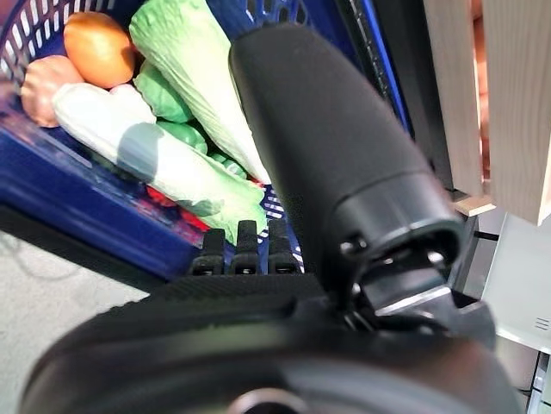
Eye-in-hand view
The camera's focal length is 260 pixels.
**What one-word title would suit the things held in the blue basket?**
Vegetables

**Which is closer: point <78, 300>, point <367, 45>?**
That's point <367, 45>.

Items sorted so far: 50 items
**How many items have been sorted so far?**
So far, 50 items have been sorted.

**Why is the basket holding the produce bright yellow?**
The basket isn't yellow; it is blue.

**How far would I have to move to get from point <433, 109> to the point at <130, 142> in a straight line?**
roughly 37.7 cm

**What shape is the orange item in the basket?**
Round, like a ball

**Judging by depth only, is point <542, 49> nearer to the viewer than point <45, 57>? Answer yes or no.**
yes

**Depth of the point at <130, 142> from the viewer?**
It's roughly 29.4 cm from the lens.

